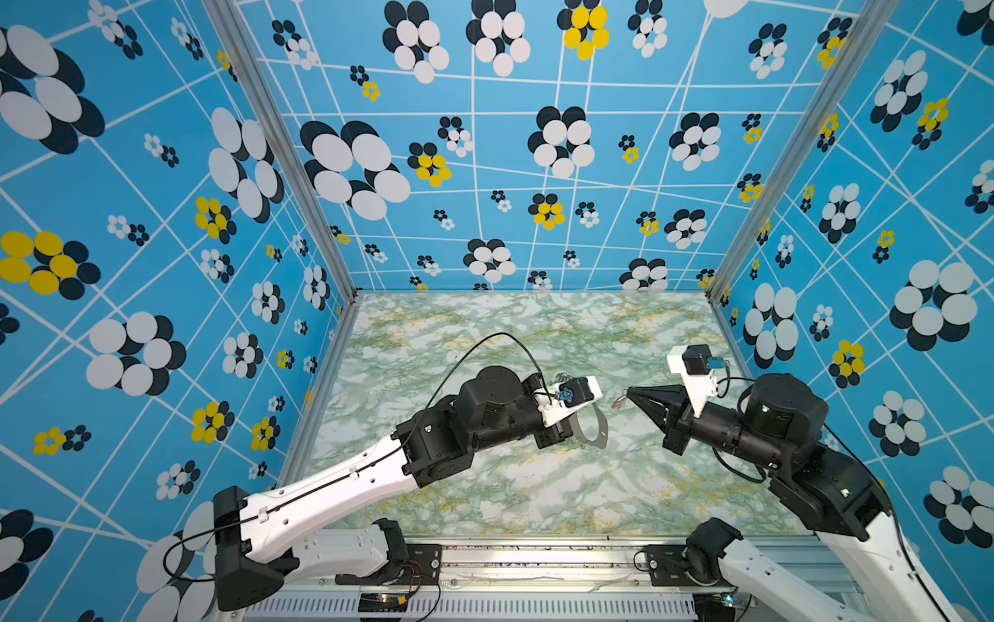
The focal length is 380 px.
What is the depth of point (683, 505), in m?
0.823
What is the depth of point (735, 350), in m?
1.136
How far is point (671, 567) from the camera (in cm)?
74.1
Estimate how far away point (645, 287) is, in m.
1.256
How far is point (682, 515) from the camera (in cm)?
81.0
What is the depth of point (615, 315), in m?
1.165
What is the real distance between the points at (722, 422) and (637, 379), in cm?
53.4
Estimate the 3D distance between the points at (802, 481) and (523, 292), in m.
0.921
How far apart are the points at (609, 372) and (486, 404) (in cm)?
67.1
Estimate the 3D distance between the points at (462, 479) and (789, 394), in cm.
65.9
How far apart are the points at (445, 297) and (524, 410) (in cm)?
76.2
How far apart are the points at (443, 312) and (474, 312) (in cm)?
9.7
